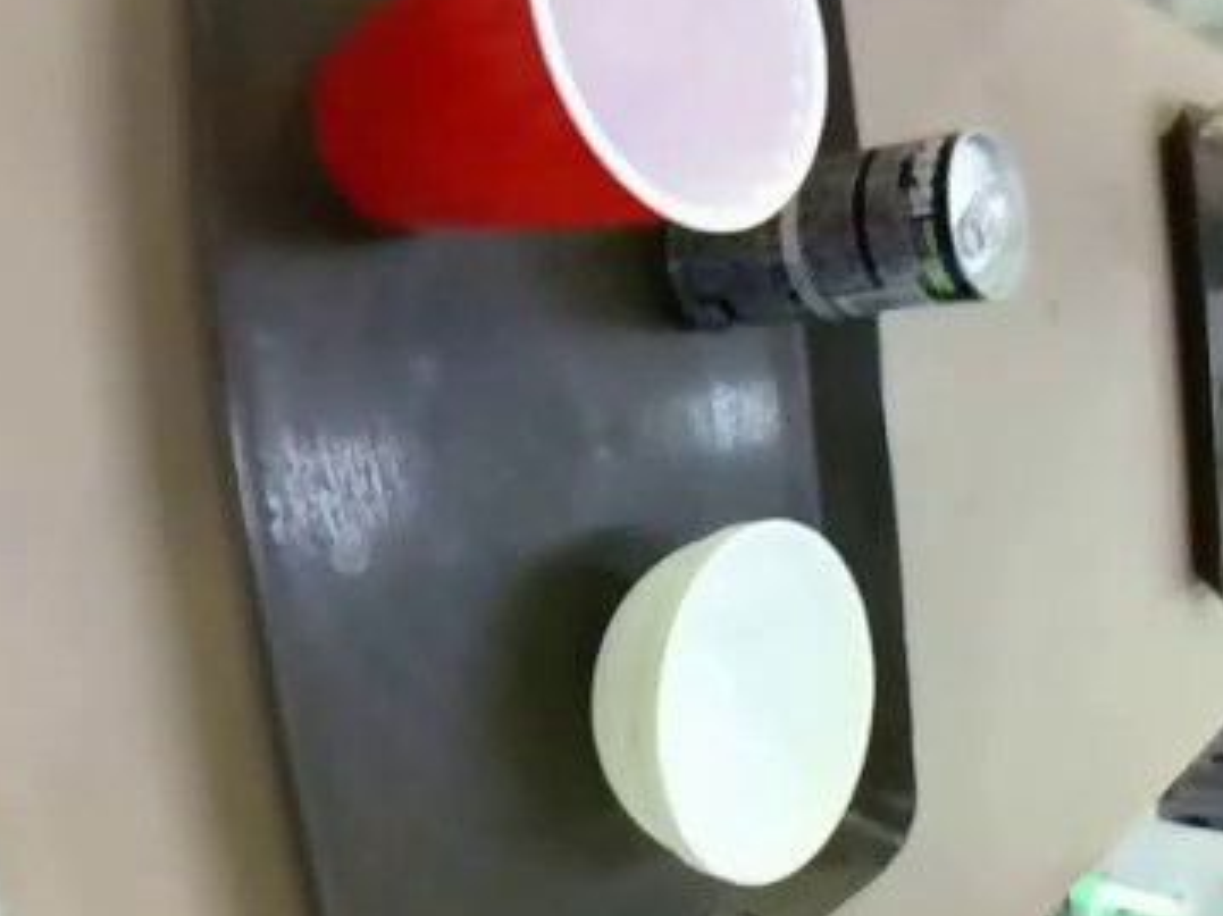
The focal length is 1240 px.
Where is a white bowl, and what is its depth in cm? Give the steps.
Pixel: (737, 699)
Edge pixels: (732, 526), (732, 883)
Span in pixels = 883 - 526 = 357 px
Physical span ≈ 10.6 cm
Depth = focal length × physical span / span in pixels = 1240 × 10.6 / 357 = 36.8 cm
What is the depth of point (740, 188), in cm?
27.8
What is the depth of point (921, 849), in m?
0.577
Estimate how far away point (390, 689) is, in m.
0.327
